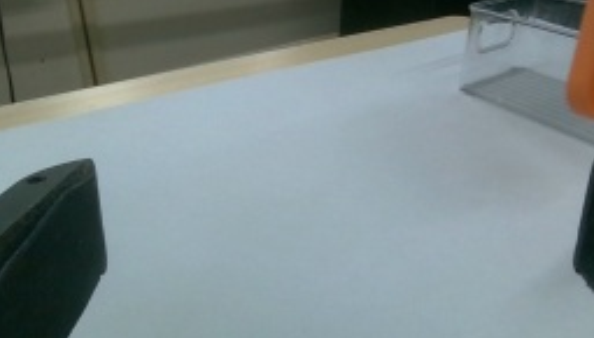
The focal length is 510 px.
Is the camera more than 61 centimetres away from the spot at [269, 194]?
no
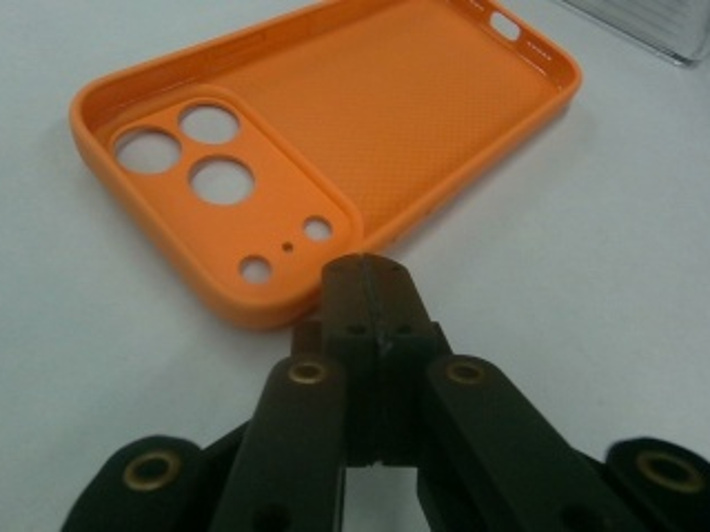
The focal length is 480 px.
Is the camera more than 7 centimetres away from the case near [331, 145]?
yes
